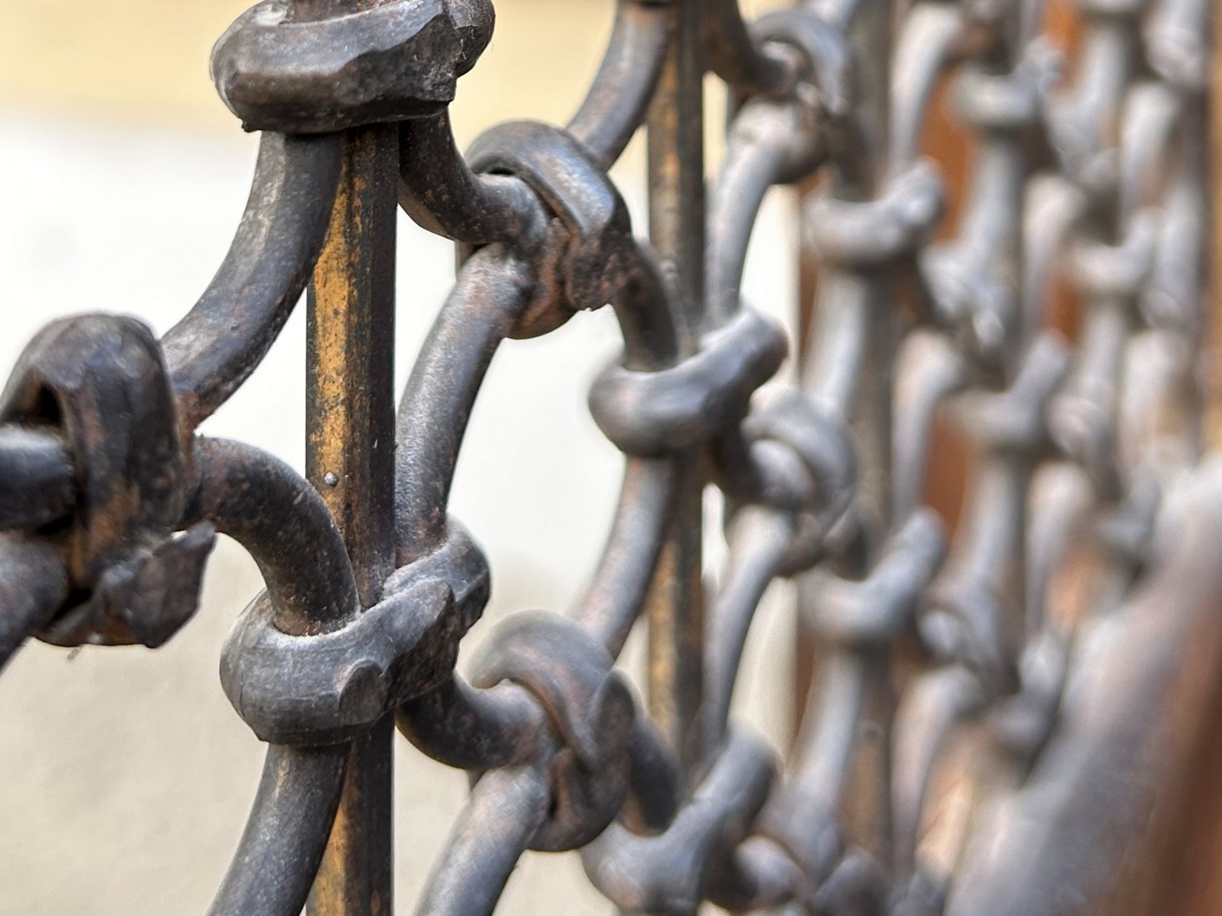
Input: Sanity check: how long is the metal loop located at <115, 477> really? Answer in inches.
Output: It's about 1.7 in long.
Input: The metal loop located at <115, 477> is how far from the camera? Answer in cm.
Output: Looks like 36.2 cm.
